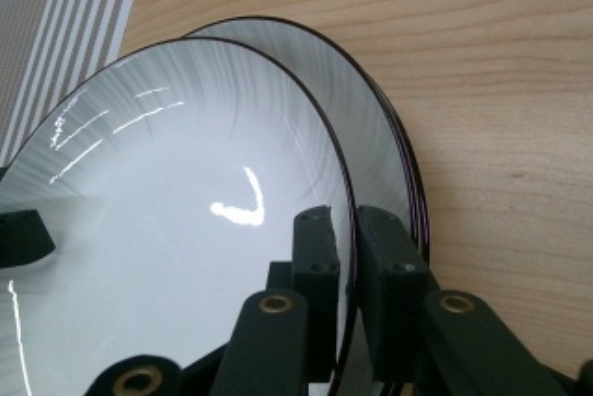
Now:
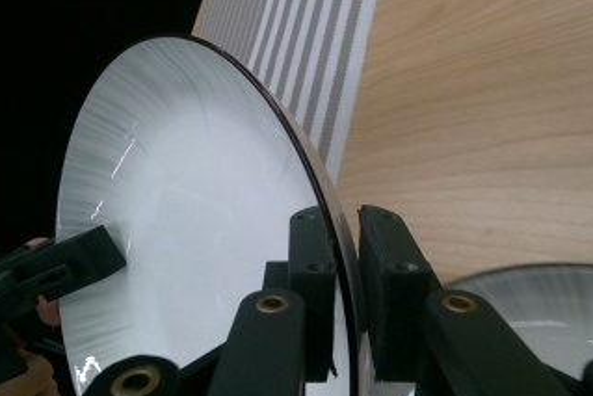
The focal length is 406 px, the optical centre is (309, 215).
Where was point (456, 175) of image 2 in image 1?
[204, 12]
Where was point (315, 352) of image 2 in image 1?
on the gripper
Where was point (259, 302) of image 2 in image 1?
on the gripper
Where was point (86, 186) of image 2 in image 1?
moved
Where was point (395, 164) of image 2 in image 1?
[165, 12]
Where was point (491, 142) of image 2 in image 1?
out of view
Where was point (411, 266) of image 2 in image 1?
on the gripper
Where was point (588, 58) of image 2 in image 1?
out of view
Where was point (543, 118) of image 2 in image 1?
out of view
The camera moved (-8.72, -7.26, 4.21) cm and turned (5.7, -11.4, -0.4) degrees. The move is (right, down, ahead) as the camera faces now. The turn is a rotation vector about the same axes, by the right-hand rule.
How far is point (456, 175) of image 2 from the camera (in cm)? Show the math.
In image 1: (204, 12)
Lens distortion: small
With the camera's turn undone = (204, 12) rotated by (-5.7, 11.4, 0.4) degrees = (291, 65)
Disparity in x = 291 - 456 = -165 px
Pixels from centre = 291 - 309 = -18 px
Depth = (focal length · move right - pixels from centre · move ahead) / disparity = (406 · (-8.72) - (-18) · 4.21) / (-165) = (-3540.32 - (-75.78)) / (-165) = -3464.54 / (-165) = 21.0 cm
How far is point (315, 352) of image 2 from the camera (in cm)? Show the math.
In image 1: it moves with the camera, so can't triangulate
Estimated depth ≈ 7.5 cm
